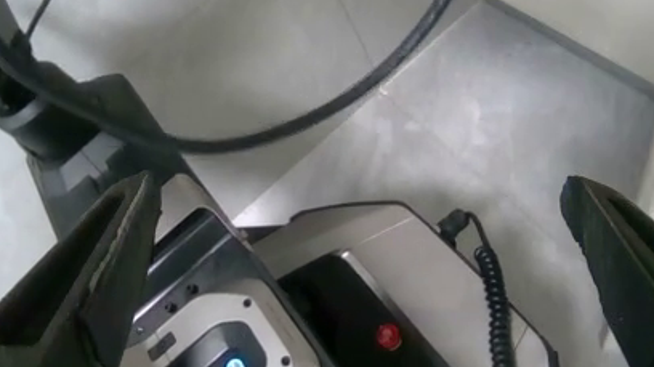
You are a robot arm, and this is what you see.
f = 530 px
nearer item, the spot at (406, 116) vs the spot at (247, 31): The spot at (247, 31).
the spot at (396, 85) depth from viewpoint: 40.2 in.
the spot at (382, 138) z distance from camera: 38.8 in.
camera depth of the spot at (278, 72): 35.0 in.
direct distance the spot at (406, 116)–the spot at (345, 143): 5.0 in.
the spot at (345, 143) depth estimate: 40.0 in.
